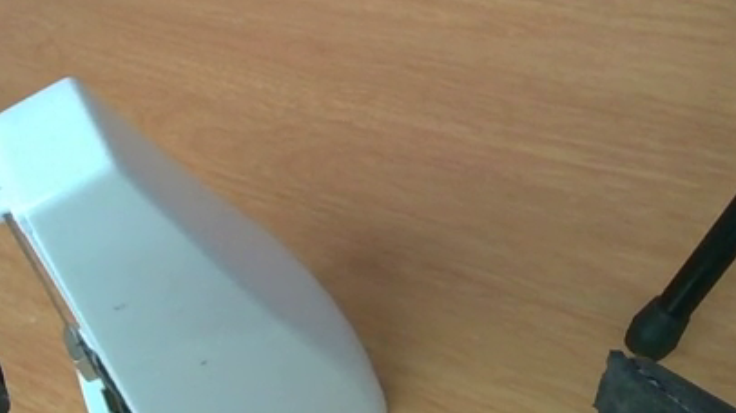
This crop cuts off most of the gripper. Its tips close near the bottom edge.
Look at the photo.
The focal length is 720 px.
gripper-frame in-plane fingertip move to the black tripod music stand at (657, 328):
Right 6 inches, down 5 inches
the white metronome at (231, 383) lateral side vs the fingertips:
Left
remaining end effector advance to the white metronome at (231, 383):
4 inches
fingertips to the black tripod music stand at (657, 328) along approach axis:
6 inches
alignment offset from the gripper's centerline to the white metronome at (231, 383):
Left 1 inch, down 4 inches
